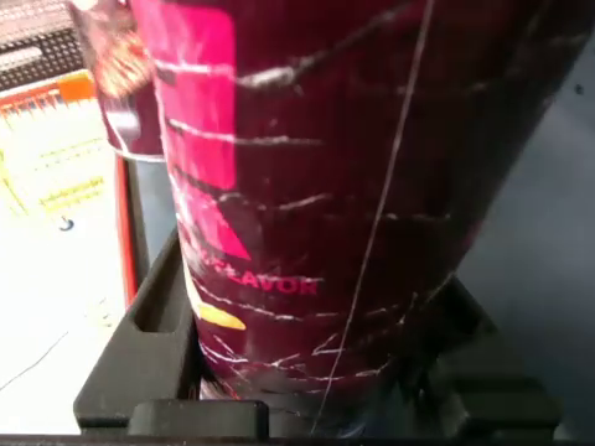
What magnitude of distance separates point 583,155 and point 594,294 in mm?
119

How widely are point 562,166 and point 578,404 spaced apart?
16.5 cm

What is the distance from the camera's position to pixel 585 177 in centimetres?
27.5

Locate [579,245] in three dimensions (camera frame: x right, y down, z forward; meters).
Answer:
(0.157, 0.013, 0.237)

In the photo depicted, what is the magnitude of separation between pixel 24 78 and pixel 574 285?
0.637 metres

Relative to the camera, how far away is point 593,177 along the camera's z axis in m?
0.275

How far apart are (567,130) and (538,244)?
11.3 cm

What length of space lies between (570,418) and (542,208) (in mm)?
125

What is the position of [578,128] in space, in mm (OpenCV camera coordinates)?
(192, -65, 292)

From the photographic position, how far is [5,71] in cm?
50.1

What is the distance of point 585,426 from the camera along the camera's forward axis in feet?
0.569

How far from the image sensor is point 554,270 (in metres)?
0.226

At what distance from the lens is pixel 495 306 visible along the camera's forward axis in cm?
21.0

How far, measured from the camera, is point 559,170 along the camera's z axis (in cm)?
28.0

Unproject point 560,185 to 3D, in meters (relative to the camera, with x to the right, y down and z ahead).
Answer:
(0.167, -0.024, 0.270)

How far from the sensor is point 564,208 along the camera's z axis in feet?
0.840

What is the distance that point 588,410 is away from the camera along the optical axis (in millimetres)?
178
